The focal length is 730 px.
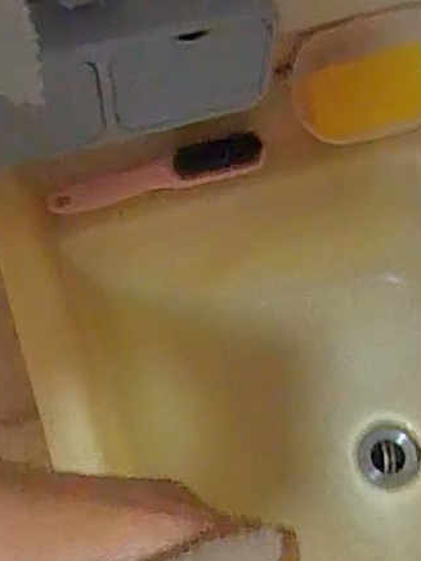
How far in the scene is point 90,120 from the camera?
0.548m

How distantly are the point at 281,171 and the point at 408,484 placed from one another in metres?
0.325

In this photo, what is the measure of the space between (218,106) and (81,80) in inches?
4.55

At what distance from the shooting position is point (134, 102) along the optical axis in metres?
0.546

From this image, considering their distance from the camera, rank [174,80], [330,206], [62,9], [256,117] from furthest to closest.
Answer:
[330,206]
[256,117]
[174,80]
[62,9]

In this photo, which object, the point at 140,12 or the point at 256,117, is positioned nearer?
the point at 140,12

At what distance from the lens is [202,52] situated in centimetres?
51.9

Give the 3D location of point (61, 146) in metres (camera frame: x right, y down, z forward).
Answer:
(-0.112, -0.100, 0.560)

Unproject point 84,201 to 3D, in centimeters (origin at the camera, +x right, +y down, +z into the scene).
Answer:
(-10.5, -6.5, 61.9)

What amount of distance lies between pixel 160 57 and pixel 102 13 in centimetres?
4.7

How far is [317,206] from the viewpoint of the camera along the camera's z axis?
0.659 m

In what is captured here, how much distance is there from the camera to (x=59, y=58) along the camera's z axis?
1.608 ft

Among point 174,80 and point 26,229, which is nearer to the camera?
point 174,80

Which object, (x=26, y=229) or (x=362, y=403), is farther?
(x=362, y=403)

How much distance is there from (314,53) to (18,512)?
0.492 m

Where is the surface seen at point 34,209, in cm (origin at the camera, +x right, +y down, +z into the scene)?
(-14.6, -5.8, 61.5)

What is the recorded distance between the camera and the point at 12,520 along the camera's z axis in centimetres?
25.6

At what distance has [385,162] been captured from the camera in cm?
63.7

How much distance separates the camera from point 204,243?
663 millimetres

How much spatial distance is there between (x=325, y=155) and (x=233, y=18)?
0.546ft

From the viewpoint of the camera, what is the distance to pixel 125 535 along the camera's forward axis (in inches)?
10.15

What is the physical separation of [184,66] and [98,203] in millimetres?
149

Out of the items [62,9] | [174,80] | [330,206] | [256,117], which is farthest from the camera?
[330,206]
